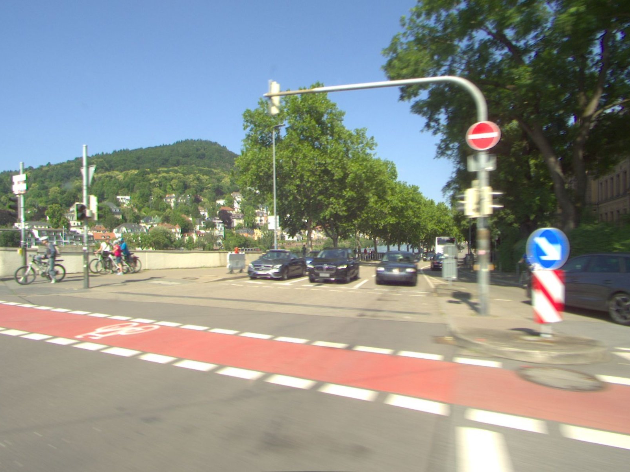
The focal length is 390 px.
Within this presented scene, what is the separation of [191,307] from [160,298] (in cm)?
217

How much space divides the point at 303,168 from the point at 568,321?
1049 inches

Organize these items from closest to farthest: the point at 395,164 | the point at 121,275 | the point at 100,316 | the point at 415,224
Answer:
the point at 100,316 < the point at 121,275 < the point at 395,164 < the point at 415,224

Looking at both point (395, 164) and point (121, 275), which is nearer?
point (121, 275)

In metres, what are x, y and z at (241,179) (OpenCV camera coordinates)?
(-6.55, -4.81, 34.47)

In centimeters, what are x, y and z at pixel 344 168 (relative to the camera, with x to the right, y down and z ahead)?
(271, -601, 3600)

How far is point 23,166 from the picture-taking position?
14.2 m

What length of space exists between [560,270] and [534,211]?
63.2 ft

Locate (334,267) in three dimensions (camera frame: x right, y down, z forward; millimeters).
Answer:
(803, 1284, 16469)

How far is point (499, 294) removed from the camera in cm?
1441

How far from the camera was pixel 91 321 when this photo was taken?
7.57 m

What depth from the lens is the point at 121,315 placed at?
8448 millimetres

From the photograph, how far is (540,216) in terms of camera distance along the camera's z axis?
22.8 meters

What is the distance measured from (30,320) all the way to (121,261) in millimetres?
11668

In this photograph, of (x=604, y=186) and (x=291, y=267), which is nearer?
(x=291, y=267)

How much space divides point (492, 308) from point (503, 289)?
732cm

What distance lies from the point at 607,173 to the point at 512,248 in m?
7.79

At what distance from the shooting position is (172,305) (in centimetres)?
972

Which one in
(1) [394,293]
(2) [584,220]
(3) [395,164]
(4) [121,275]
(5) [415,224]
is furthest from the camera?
(5) [415,224]

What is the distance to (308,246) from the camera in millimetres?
38019

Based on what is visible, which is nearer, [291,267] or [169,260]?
[291,267]

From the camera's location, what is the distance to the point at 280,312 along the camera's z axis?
29.4 ft

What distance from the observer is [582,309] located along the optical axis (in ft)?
29.6
